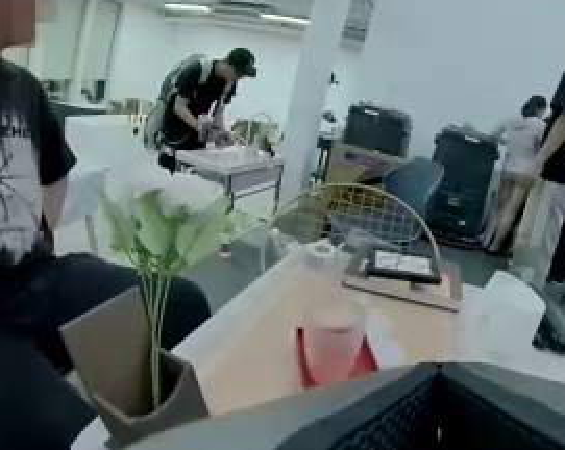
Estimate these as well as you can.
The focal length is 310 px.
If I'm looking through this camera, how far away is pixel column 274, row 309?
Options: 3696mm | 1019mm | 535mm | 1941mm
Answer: 535mm
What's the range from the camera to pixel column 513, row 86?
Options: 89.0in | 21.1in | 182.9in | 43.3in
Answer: 89.0in
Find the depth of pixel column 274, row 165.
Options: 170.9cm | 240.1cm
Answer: 240.1cm
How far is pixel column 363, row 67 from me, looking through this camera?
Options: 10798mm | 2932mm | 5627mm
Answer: 2932mm
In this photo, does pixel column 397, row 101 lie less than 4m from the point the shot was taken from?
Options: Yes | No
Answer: Yes
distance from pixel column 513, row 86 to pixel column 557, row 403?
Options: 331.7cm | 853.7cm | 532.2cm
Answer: 331.7cm
